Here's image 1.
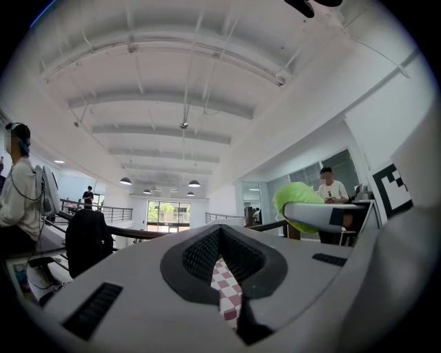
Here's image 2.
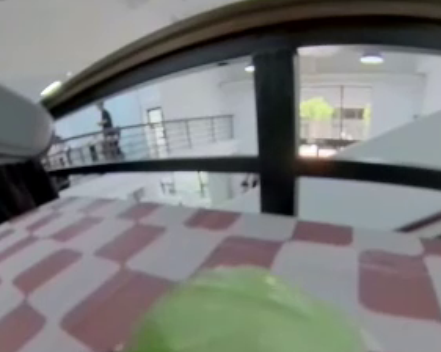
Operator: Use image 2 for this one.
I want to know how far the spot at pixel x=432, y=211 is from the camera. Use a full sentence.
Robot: From the lens, the spot at pixel x=432, y=211 is about 3.9 feet away.
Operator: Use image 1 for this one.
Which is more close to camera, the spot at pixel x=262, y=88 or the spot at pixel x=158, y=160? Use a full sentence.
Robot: Of the two, the spot at pixel x=262, y=88 and the spot at pixel x=158, y=160, the one nearest the camera is the spot at pixel x=262, y=88.
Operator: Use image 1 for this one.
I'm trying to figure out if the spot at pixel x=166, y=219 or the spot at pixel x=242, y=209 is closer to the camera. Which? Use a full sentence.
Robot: Checking the spot at pixel x=166, y=219 against the spot at pixel x=242, y=209, the one with less depth is the spot at pixel x=242, y=209.
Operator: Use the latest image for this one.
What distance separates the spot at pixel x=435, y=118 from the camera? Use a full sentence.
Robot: The distance from the camera to the spot at pixel x=435, y=118 is 3.8 feet.
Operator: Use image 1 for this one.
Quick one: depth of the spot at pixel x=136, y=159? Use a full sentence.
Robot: In camera coordinates, the spot at pixel x=136, y=159 has a depth of 13.7 feet.
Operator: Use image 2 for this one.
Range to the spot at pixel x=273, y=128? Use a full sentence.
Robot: The camera is separated from the spot at pixel x=273, y=128 by 1.0 feet.
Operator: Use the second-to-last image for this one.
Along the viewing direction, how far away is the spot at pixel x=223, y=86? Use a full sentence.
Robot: The camera is separated from the spot at pixel x=223, y=86 by 5.4 feet.
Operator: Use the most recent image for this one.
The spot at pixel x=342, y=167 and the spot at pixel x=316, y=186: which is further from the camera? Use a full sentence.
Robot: In terms of distance to the camera, between the spot at pixel x=342, y=167 and the spot at pixel x=316, y=186 the larger belongs to the spot at pixel x=316, y=186.
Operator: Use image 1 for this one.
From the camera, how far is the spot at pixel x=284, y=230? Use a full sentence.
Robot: From the look of it, the spot at pixel x=284, y=230 is 3.8 feet from the camera.
